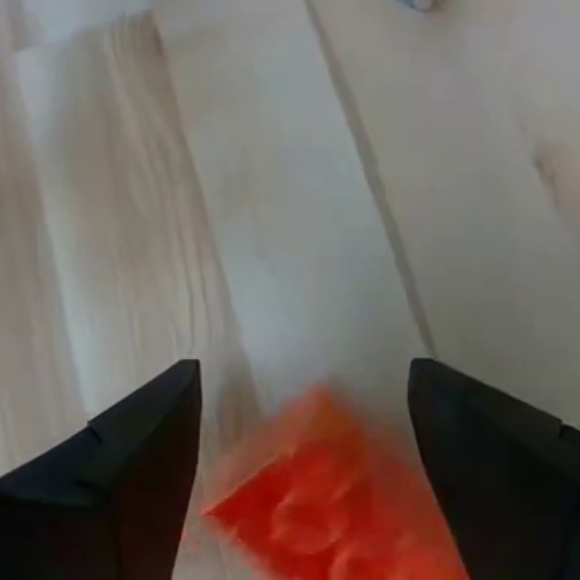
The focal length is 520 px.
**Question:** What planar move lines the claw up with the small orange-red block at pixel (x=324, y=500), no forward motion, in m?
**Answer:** The gripper is lined up with the small orange-red block at pixel (x=324, y=500) once it moves 0.006 metres right and 0.033 metres down.

